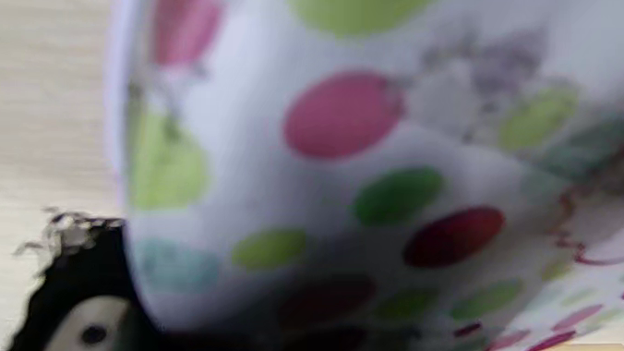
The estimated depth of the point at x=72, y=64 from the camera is 9.8 centimeters.
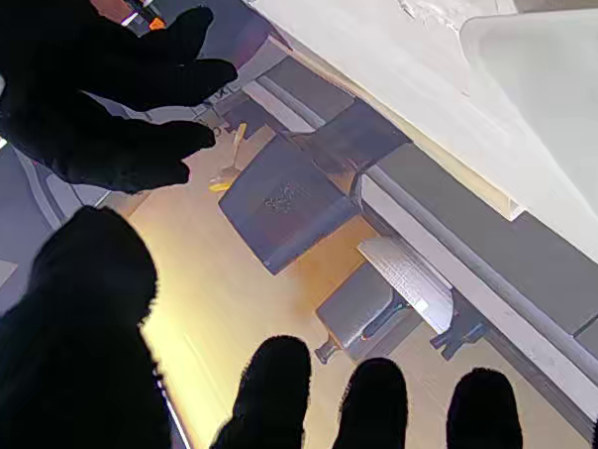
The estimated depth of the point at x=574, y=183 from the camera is 27.6 centimeters.
